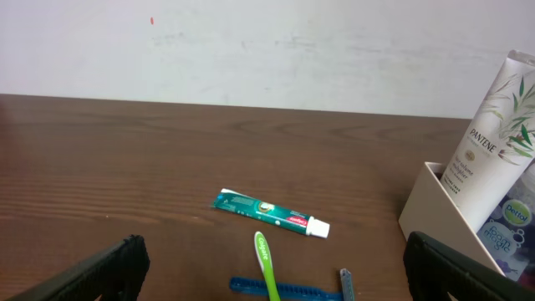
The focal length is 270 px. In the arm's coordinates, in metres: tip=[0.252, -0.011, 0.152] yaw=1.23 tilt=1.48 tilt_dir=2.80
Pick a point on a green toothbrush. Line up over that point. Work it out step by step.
Green toothbrush: pixel (261, 243)
Where the gripper would land: below the image
Error right in the image ≈ 0.006 m
Error up in the image ≈ 0.125 m
Image right, in the arm's axes = (cos(yaw), sin(yaw)) = (cos(1.23), sin(1.23)) = (0.334, 0.942)
Image up, in the arm's axes = (-sin(yaw), cos(yaw)) = (-0.942, 0.334)
Move = error right * image right + error up * image up = 0.006 * (0.334, 0.942) + 0.125 * (-0.942, 0.334) = (-0.116, 0.047) m
Target = tip + move = (0.252, -0.011) + (-0.116, 0.047) = (0.136, 0.036) m
Distance to move = sqrt((-0.116)^2 + 0.047^2) = 0.125 m
Lined up to begin with (within 0.02 m)? 0.125 >= 0.02, so no
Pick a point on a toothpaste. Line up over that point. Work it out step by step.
Toothpaste: pixel (232, 201)
Where the gripper would land: below the image
Error right in the image ≈ -0.031 m
Error up in the image ≈ 0.189 m
Image right, in the arm's axes = (cos(yaw), sin(yaw)) = (cos(1.23), sin(1.23)) = (0.334, 0.942)
Image up, in the arm's axes = (-sin(yaw), cos(yaw)) = (-0.942, 0.334)
Move = error right * image right + error up * image up = -0.031 * (0.334, 0.942) + 0.189 * (-0.942, 0.334) = (-0.188, 0.034) m
Target = tip + move = (0.252, -0.011) + (-0.188, 0.034) = (0.064, 0.023) m
Distance to move = sqrt((-0.188)^2 + 0.034^2) = 0.191 m
Lined up to begin with (within 0.02 m)? 0.191 >= 0.02, so no
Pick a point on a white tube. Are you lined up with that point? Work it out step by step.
White tube: pixel (493, 155)
Where the gripper would land: below the image
Error right in the image ≈ 0.188 m
Error up in the image ≈ 0.125 m
Image right, in the arm's axes = (cos(yaw), sin(yaw)) = (cos(1.23), sin(1.23)) = (0.334, 0.942)
Image up, in the arm's axes = (-sin(yaw), cos(yaw)) = (-0.942, 0.334)
Move = error right * image right + error up * image up = 0.188 * (0.334, 0.942) + 0.125 * (-0.942, 0.334) = (-0.055, 0.219) m
Target = tip + move = (0.252, -0.011) + (-0.055, 0.219) = (0.197, 0.208) m
Distance to move = sqrt((-0.055)^2 + 0.219^2) = 0.226 m
Lined up (within 0.02 m)? 0.226 >= 0.02, so no
